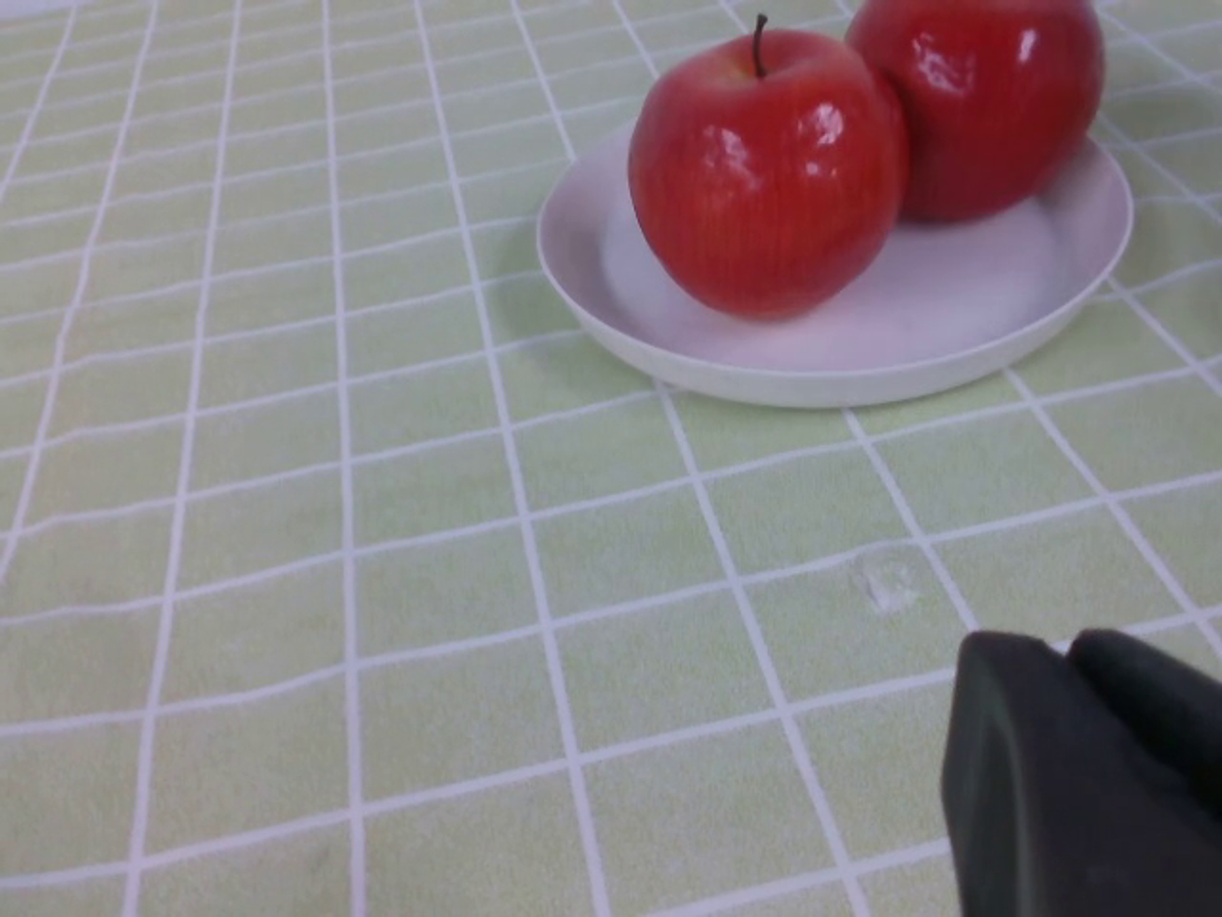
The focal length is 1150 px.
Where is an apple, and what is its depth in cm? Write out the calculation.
Pixel: (770, 142)
Endpoints: (651, 248), (889, 89)
Size in pixels = sqrt((889 - 651)^2 + (248 - 89)^2) = 286 px
True size ≈ 7.8 cm
Distance = focal length * true size / size in pixels = 1150 * 7.8 / 286 = 31.4 cm
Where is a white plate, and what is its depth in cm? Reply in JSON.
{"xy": [957, 300], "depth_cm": 35.3}
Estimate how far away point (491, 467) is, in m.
0.330
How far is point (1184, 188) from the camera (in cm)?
38.4
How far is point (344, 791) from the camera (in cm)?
25.6
